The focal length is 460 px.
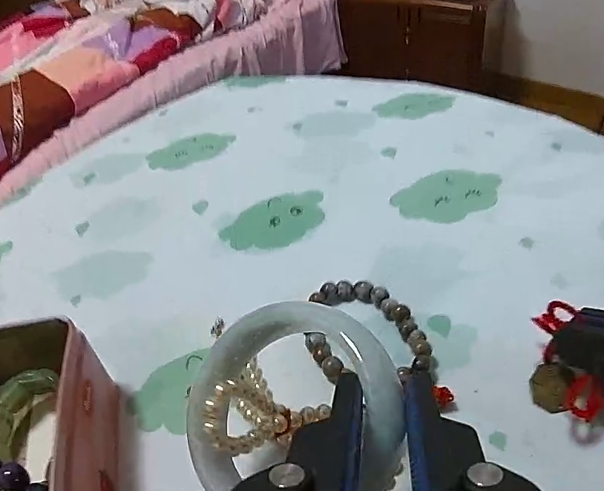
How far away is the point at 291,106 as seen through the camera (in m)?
0.386

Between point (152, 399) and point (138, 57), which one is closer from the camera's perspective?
point (152, 399)

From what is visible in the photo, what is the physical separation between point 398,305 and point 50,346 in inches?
6.63

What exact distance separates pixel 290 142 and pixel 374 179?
3.23 inches

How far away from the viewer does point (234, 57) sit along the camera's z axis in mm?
1157

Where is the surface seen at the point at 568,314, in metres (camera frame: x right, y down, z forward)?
(0.127, 0.033, 0.192)

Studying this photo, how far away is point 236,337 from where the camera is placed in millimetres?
139

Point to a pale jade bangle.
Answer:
(226, 373)

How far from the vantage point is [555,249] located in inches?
8.94

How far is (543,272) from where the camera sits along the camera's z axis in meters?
0.217

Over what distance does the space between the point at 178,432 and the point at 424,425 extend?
12.9cm

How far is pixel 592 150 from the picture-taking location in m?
0.285

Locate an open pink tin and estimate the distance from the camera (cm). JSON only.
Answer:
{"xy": [77, 423], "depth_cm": 15.3}

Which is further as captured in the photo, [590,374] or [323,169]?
[323,169]

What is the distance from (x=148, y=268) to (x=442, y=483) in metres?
0.228

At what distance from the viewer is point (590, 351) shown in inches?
5.70

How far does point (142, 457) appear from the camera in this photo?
0.176 meters

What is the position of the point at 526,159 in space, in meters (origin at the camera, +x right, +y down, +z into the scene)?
(0.154, -0.062, 0.286)

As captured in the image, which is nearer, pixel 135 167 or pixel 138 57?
pixel 135 167

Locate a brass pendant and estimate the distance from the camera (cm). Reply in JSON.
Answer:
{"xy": [549, 386], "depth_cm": 16.6}
